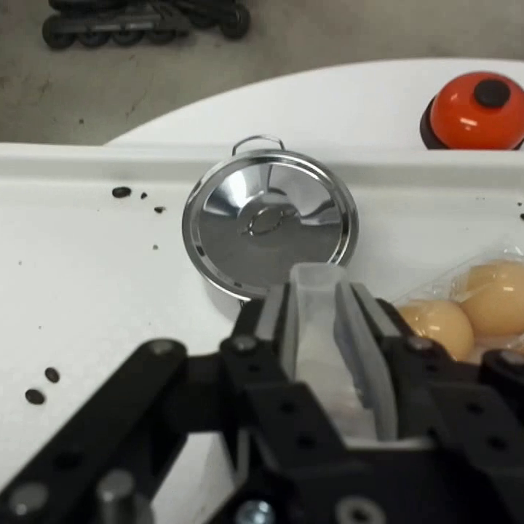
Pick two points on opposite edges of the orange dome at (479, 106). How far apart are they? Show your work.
Physical size ≈ 5.5 cm
Edges: (479, 149), (480, 71)
Size in the image = √((480 − 479)² + (149 − 71)²) = 78 px
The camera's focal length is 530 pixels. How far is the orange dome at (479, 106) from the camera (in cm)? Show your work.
Depth = focal length × physical size ÷ size in the image = 530 × 5.5 ÷ 78 = 37.4 cm
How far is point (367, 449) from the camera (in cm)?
9.4
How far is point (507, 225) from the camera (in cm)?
36.7
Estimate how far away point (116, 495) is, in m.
0.083
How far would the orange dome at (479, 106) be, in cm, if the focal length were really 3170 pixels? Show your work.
Depth = focal length × physical size ÷ size in the image = 3170 × 5.5 ÷ 78 = 223.5 cm
